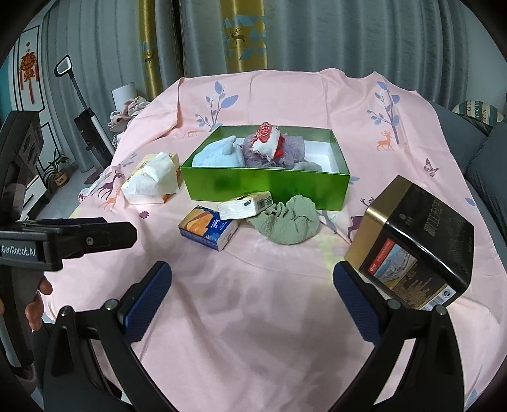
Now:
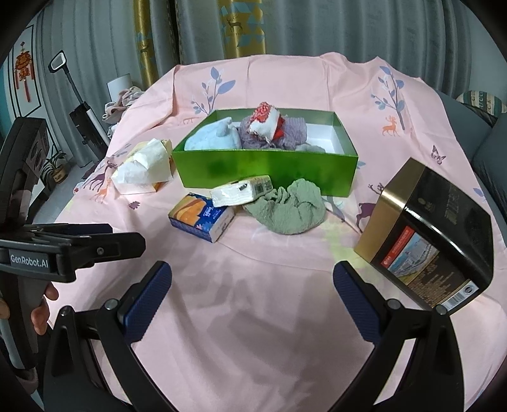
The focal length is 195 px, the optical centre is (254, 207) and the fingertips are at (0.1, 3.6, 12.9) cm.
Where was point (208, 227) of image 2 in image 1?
[216, 238]
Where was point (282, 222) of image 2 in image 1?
[281, 234]
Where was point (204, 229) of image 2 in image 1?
[212, 239]
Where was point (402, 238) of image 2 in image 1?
[384, 248]
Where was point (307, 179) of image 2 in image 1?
[304, 195]
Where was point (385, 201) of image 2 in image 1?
[370, 216]
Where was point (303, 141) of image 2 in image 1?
[301, 159]
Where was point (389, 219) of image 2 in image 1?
[373, 232]
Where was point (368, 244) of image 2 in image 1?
[355, 254]
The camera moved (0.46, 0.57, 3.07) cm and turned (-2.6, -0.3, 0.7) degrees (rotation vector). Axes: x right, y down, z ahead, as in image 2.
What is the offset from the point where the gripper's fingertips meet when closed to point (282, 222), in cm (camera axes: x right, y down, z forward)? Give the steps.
In image 1: (281, 234)
Lens distortion: small
Without the rotation = (281, 234) rotated by (2.6, 0.3, -0.7) degrees = (282, 225)
Parallax in y = 225 - 222 = 3 px, too small to triangulate
Depth by eye: about 21.9 cm
Right of the camera = (x - centre x) * depth / focal length = (282 - 254) * 21.9 / 195 = 3.1 cm
Down from the camera = (y - centre y) * depth / focal length = (222 - 207) * 21.9 / 195 = 1.7 cm
Offset = (right, down, depth) - fingertips = (3.1, 1.7, 21.9) - (0.1, 3.6, 12.9) = (3.0, -1.9, 9.0) cm
Is that point where the fingertips would close? no
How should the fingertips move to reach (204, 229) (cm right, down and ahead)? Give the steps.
In image 1: (212, 239)
Lens distortion: small
Without the rotation = (212, 239) rotated by (2.6, 0.3, -0.7) degrees = (214, 230)
Parallax in x = 214 - 204 = 10 px
Pixels from centre = 214 - 254 = -40 px
Depth = (focal length * move right - pixels from centre * move ahead) / parallax = (195 * 0.46 - (-40) * 3.07) / 10 = (89.7 - (-122.8)) / 10 = 212.5 / 10 = 21.2 cm
Right of the camera = (x - centre x) * depth / focal length = (204 - 254) * 21.2 / 195 = -5.4 cm
Down from the camera = (y - centre y) * depth / focal length = (229 - 207) * 21.2 / 195 = 2.4 cm
Offset = (right, down, depth) - fingertips = (-5.4, 2.4, 21.2) - (0.1, 3.6, 12.9) = (-5.5, -1.2, 8.3) cm
Is that point where the fingertips would close? no
